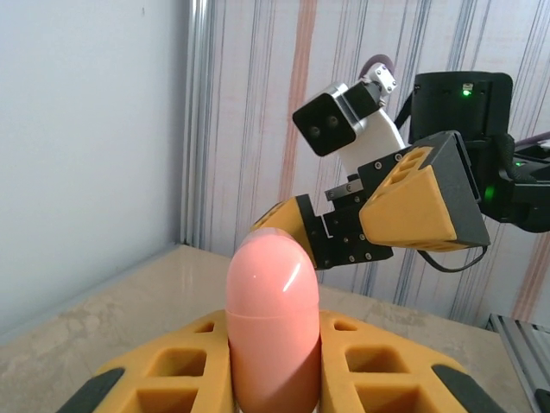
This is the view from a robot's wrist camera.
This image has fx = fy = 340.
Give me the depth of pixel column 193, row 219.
around 89.6 cm
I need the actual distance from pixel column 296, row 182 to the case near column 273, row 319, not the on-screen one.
around 72.2 cm
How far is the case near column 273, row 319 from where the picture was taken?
around 6.7 cm
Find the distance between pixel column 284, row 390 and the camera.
around 6.8 cm
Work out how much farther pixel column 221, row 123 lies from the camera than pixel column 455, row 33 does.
around 20.0 cm
